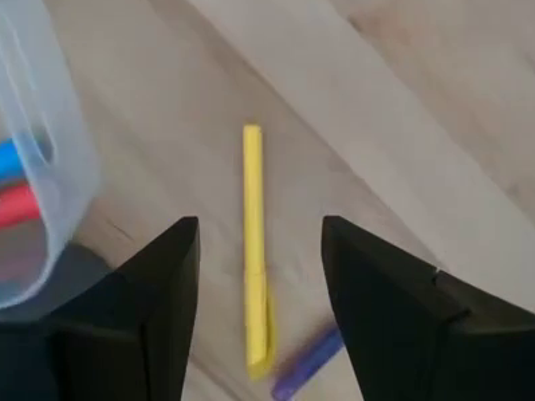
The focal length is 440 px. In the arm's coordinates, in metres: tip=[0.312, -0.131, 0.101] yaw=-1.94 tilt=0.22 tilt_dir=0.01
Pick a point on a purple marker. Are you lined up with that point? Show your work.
Purple marker: pixel (309, 361)
Spot straight below the gripper: (264, 172)
Offset right in the picture ≈ 0.025 m
Offset up in the picture ≈ -0.105 m
Picture right, in the arm's axes = (cos(yaw), sin(yaw)) = (cos(-1.94), sin(-1.94)) = (-0.361, -0.933)
Picture up, in the arm's axes = (-sin(yaw), cos(yaw)) = (0.933, -0.361)
Move = offset right · picture right + offset up · picture up = 0.025 · (-0.361, -0.933) + (-0.105) · (0.933, -0.361) = (-0.107, 0.015) m
Target = tip + move = (0.312, -0.131) + (-0.107, 0.015) = (0.205, -0.116) m
Length of the move = √((-0.107)² + 0.015²) = 0.108 m
Lined up (within 0.02 m)? 0.108 ≥ 0.02, so no
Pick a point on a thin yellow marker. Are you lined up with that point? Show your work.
Thin yellow marker: pixel (252, 244)
Spot straight below the gripper: (264, 172)
Offset right in the picture ≈ -0.006 m
Offset up in the picture ≈ -0.038 m
Picture right, in the arm's axes = (cos(yaw), sin(yaw)) = (cos(-1.94), sin(-1.94)) = (-0.361, -0.933)
Picture up, in the arm's axes = (-sin(yaw), cos(yaw)) = (0.933, -0.361)
Move = offset right · picture right + offset up · picture up = -0.006 · (-0.361, -0.933) + (-0.038) · (0.933, -0.361) = (-0.033, 0.019) m
Target = tip + move = (0.312, -0.131) + (-0.033, 0.019) = (0.279, -0.112) m
Length of the move = √((-0.033)² + 0.019²) = 0.038 m
Lined up (within 0.02 m)? 0.038 ≥ 0.02, so no
